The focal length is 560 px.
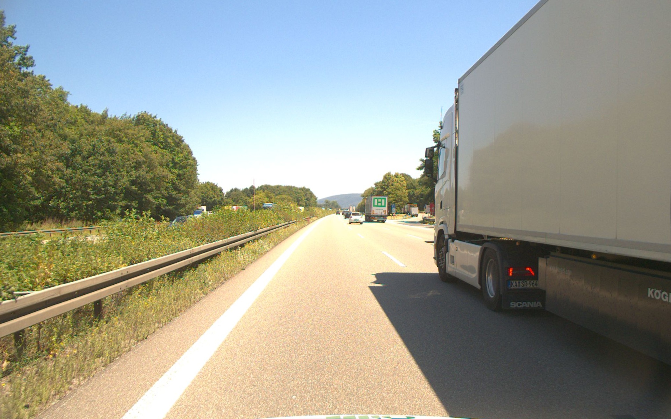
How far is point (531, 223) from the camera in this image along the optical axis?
7.22m

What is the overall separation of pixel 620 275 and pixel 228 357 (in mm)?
3947

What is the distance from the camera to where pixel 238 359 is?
234 inches

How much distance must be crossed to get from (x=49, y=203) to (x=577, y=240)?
65.5m

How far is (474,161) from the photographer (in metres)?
9.92

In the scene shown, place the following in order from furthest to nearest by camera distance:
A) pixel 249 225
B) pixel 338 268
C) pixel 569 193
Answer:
pixel 249 225
pixel 338 268
pixel 569 193

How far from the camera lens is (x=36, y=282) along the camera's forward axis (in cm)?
593

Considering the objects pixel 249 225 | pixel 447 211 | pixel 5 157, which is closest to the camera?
pixel 447 211

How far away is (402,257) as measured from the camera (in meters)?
19.0

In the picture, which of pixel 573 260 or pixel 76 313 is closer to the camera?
pixel 76 313

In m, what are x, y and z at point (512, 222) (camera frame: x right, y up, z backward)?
(2.45, -0.22, -8.09)

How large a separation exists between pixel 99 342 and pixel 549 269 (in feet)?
18.0

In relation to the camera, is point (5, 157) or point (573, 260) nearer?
point (573, 260)

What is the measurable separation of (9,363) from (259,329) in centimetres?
279

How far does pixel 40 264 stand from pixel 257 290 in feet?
17.2

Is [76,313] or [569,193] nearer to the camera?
[569,193]

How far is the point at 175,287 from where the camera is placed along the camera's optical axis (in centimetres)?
998

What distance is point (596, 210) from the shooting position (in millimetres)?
5618

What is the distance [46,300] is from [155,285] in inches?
175

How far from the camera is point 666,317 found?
4537 millimetres

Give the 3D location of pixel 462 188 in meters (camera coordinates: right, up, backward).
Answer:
(2.40, 0.34, -11.11)

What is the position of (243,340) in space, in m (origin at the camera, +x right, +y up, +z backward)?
(-1.17, -1.54, -6.79)

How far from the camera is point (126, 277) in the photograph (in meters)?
7.97
